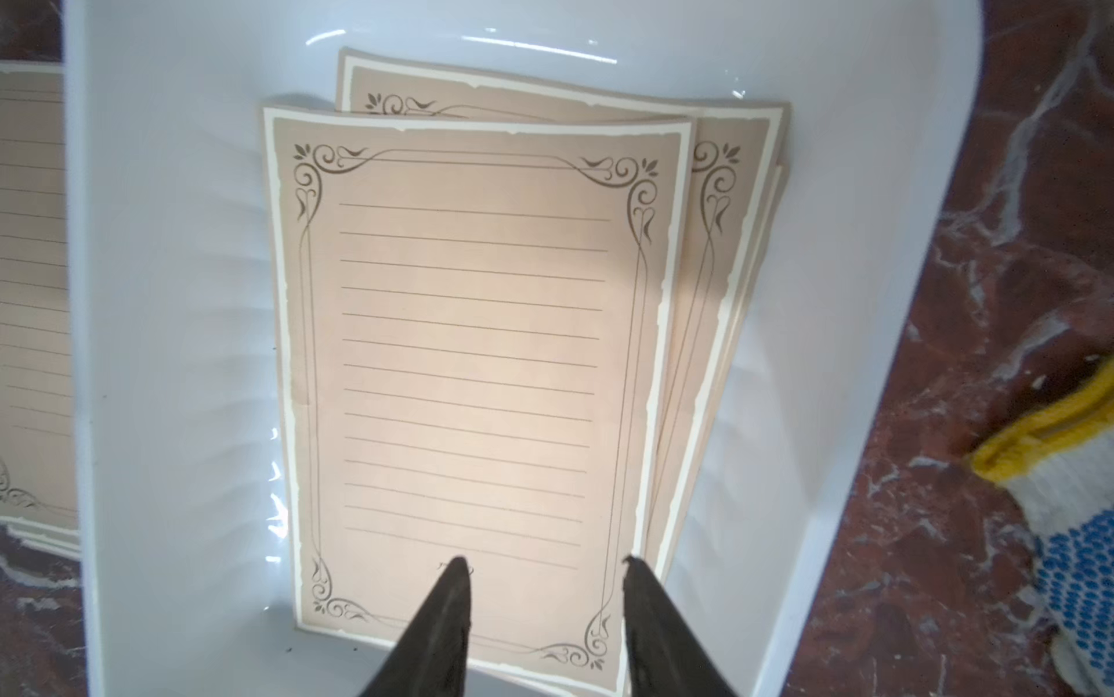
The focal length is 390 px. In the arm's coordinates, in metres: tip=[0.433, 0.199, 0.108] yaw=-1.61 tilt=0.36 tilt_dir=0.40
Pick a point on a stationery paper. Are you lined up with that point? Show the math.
Stationery paper: at (389, 88)
Going straight down, the gripper lands at: (577, 437)
Error right in the picture: about -0.085 m
Error up in the picture: about 0.146 m
Picture right, in the arm's axes = (cos(yaw), sin(yaw)) = (cos(-1.61), sin(-1.61)) = (-0.039, -0.999)
Picture up, in the arm's axes = (-sin(yaw), cos(yaw)) = (0.999, -0.039)
Move = error right * picture right + error up * picture up = -0.085 * (-0.039, -0.999) + 0.146 * (0.999, -0.039) = (0.149, 0.079) m
Goal = tip + move = (0.433, 0.199) + (0.149, 0.079) = (0.582, 0.278) m
Length of the move = sqrt(0.149^2 + 0.079^2) = 0.169 m
Lined up (within 0.02 m)? 0.169 >= 0.02, so no
